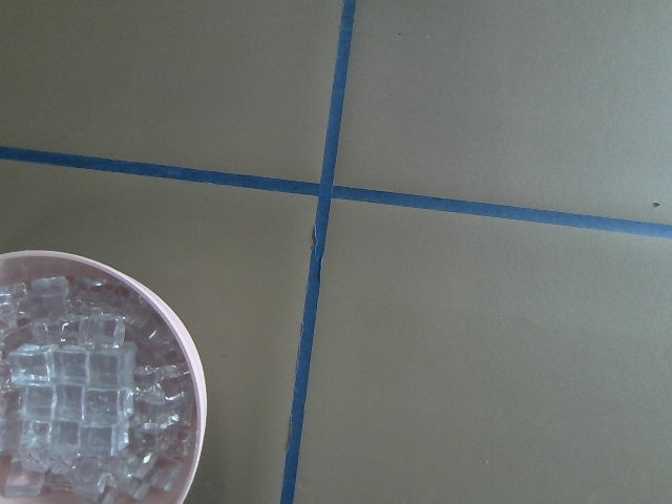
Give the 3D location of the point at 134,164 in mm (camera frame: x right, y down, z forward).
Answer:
(-162, -69, 388)

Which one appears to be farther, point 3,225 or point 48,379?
point 3,225

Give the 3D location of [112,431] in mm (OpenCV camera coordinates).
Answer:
(-151, 122, 327)

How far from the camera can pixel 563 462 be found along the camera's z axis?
1.248 ft

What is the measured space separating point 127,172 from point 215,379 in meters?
0.179

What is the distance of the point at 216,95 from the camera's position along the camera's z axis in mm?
390

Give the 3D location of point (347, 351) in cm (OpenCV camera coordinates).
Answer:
(0.8, 8.0, 38.4)

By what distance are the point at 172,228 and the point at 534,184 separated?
11.44 inches

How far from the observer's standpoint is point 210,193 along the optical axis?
1.272ft

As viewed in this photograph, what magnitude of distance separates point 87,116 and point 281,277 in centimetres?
20.4

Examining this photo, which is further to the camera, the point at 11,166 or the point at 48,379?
the point at 11,166

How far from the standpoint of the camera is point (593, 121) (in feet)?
1.270

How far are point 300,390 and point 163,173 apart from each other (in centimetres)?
20.4

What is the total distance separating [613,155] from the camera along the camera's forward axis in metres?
0.386

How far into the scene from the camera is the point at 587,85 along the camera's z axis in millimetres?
388

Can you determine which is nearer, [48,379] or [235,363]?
[48,379]

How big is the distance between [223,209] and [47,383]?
0.563ft

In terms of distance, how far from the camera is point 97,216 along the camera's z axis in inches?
15.26

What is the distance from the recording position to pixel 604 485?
1.245ft

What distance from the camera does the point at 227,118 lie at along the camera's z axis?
0.389 m

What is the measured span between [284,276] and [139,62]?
209mm
